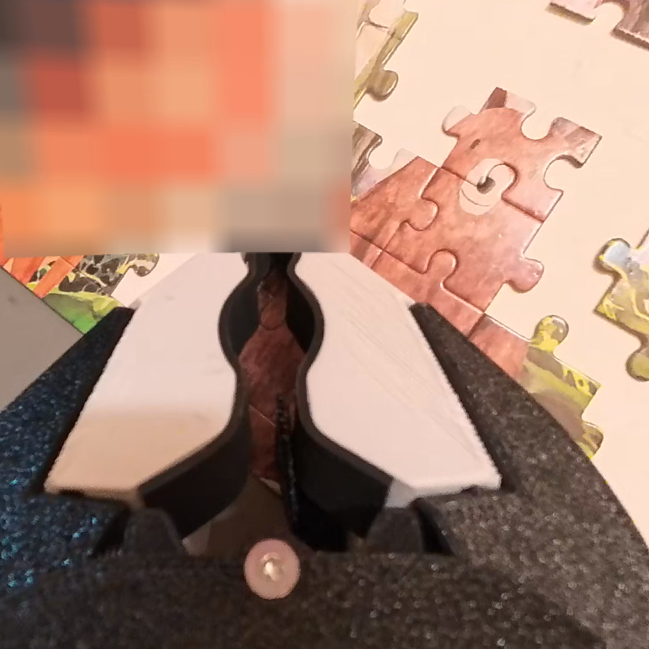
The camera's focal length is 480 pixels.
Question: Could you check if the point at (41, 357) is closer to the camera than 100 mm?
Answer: no

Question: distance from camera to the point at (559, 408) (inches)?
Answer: roughly 5.6 in

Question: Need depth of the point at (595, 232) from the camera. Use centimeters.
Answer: roughly 14.3 cm

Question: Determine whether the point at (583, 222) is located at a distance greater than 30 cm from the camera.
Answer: no

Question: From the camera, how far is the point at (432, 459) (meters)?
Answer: roughly 0.072 m

